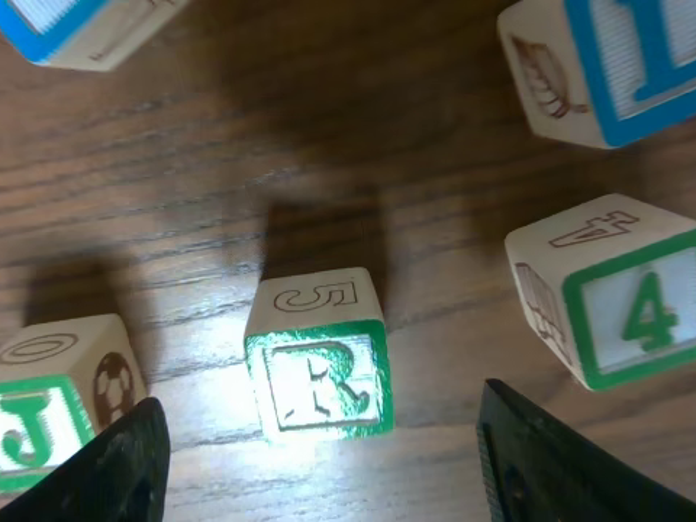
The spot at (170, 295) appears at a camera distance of five inches.
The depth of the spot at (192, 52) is four inches.
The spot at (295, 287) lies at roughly five inches from the camera.
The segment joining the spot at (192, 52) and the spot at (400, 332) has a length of four inches.
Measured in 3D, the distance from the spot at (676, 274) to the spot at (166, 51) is five inches.
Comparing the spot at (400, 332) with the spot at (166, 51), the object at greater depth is the spot at (400, 332).
